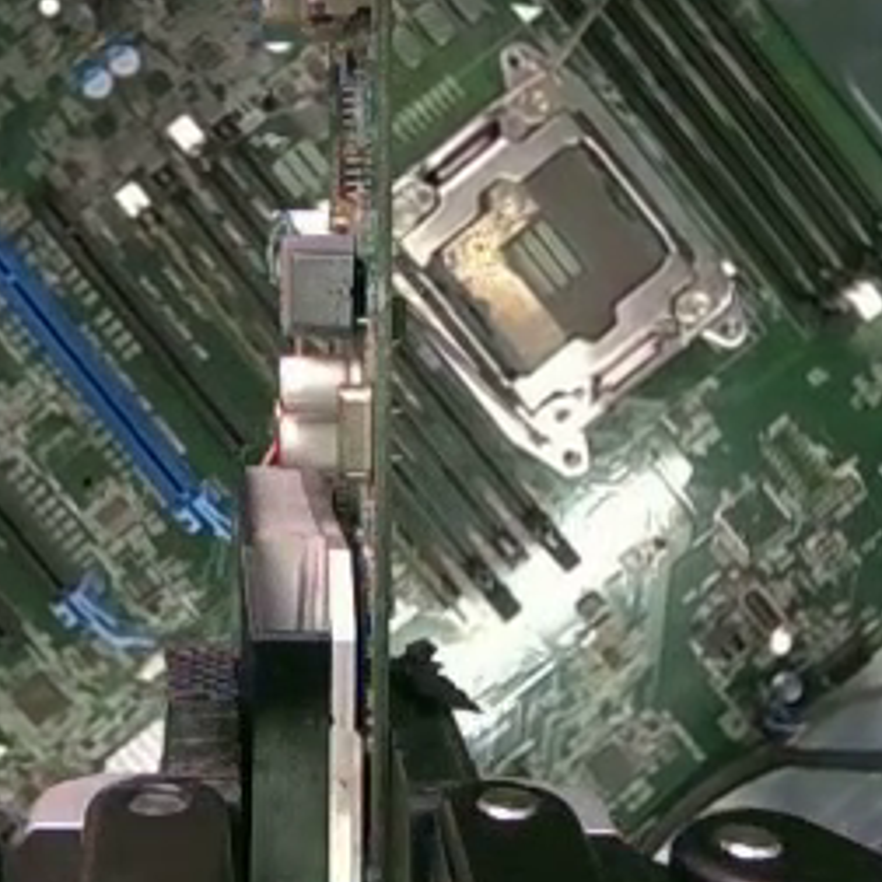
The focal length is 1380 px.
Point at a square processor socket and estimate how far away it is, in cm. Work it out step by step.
Position in the image: (561, 274)
Opposite edges: (444, 143), (646, 376)
Size in pixels = sqrt((646 - 444)**2 + (376 - 143)**2) = 308 px
Real size ~ 8.3 cm
Depth = focal length * real size / size in pixels = 1380 * 8.3 / 308 = 37.2 cm
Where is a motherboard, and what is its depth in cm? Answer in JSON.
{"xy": [715, 411], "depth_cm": 37.5}
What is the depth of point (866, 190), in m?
0.373
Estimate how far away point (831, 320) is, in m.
0.374
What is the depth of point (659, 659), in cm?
37.4
